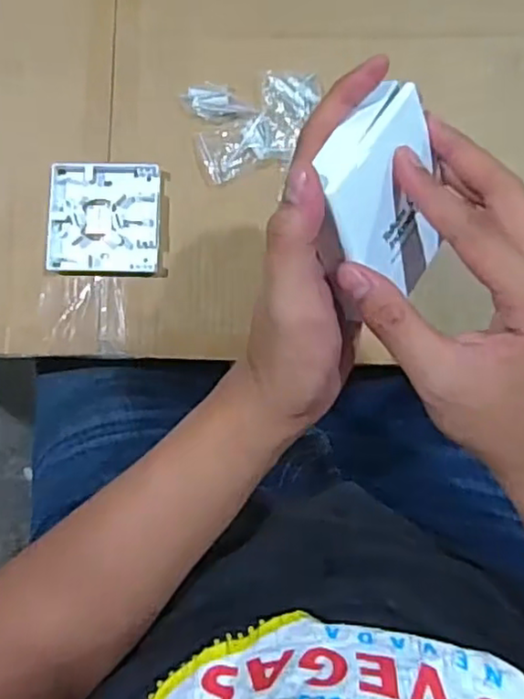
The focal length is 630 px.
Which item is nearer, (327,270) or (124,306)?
(327,270)

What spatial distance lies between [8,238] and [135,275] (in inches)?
4.52

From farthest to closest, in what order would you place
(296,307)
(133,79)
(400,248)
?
(133,79), (400,248), (296,307)

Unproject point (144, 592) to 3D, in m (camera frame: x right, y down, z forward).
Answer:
(-0.062, 0.122, 0.347)

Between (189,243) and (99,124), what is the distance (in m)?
0.127

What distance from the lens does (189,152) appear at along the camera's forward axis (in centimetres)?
49.1

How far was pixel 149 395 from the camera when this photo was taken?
50.1cm

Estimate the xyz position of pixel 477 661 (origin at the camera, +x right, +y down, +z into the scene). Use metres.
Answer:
(0.097, 0.139, 0.324)

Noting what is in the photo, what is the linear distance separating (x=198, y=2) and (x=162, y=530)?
0.406m

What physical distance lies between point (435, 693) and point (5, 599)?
20.7 centimetres

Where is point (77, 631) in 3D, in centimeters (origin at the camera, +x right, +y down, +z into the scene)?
(-9.3, 13.7, 33.4)

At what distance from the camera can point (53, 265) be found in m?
0.488

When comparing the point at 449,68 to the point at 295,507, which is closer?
the point at 295,507

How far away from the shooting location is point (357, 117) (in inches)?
11.33

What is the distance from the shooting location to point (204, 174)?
491mm

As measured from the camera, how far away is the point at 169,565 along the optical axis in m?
0.348

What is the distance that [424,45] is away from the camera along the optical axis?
1.734ft

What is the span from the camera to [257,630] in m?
0.335

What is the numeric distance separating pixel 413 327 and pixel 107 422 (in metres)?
0.293

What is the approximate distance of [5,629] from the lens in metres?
0.327

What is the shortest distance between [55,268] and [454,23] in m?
0.393

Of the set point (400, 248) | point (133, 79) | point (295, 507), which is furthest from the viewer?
point (133, 79)

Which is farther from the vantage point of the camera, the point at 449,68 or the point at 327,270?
the point at 449,68
